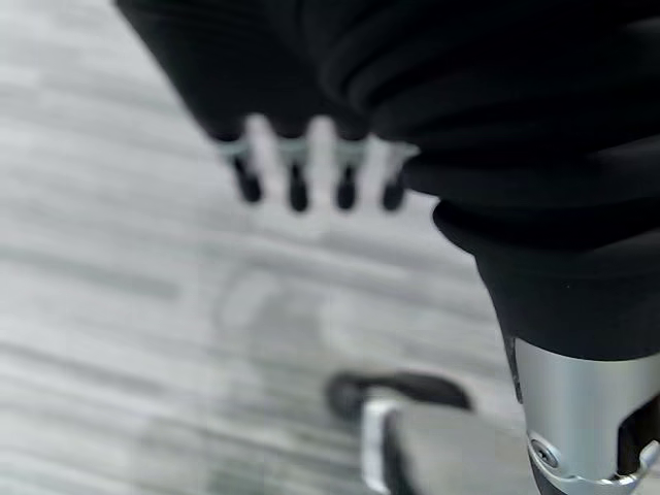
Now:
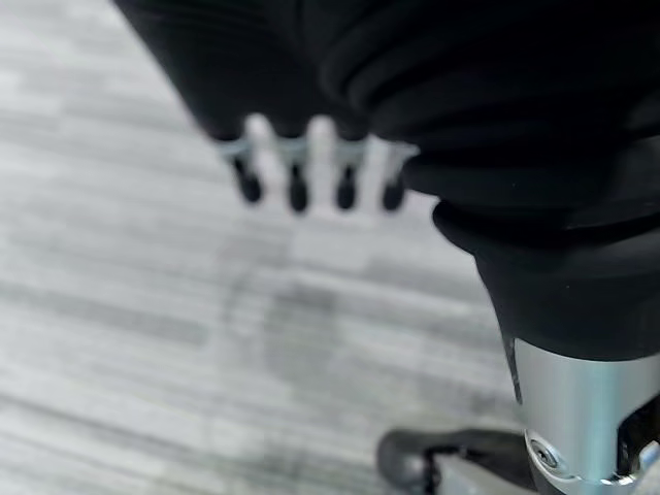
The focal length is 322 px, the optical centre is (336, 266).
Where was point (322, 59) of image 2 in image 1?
on the gripper
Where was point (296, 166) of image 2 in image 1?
on the gripper
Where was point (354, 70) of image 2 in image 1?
on the gripper
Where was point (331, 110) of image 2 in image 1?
on the gripper
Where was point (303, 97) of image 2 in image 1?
on the gripper
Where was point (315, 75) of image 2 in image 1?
on the gripper
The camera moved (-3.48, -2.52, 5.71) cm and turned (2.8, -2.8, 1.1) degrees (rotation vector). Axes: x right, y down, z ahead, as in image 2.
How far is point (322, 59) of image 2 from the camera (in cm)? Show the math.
Same point in image 1: it moves with the camera, so can't triangulate
Estimated depth ≈ 7.8 cm
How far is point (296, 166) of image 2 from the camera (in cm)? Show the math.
Same point in image 1: it moves with the camera, so can't triangulate
Estimated depth ≈ 14.9 cm
